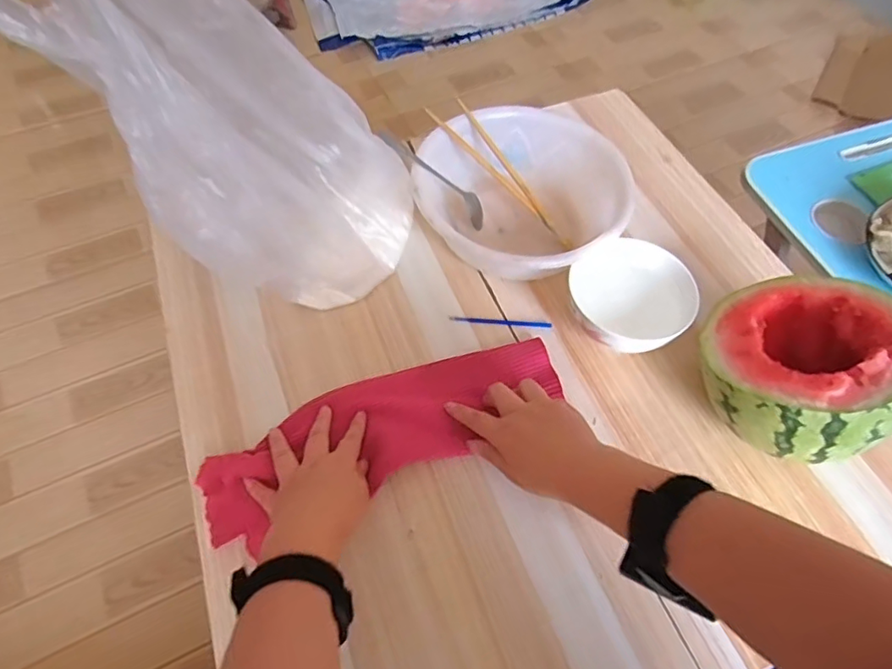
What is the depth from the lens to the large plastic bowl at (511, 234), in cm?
63.8
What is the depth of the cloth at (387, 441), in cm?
52.1
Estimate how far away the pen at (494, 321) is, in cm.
59.6
